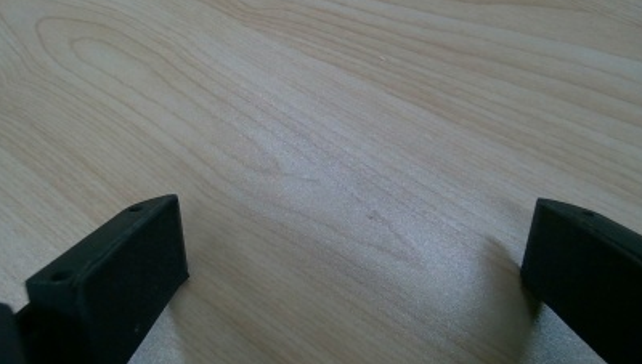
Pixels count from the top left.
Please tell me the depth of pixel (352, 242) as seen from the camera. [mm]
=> 100
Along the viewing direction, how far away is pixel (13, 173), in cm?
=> 11.0
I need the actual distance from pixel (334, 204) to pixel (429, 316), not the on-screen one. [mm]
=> 40
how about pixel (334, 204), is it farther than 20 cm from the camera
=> nope
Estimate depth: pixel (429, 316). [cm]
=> 9.1
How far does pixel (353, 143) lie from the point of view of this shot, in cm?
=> 11.5
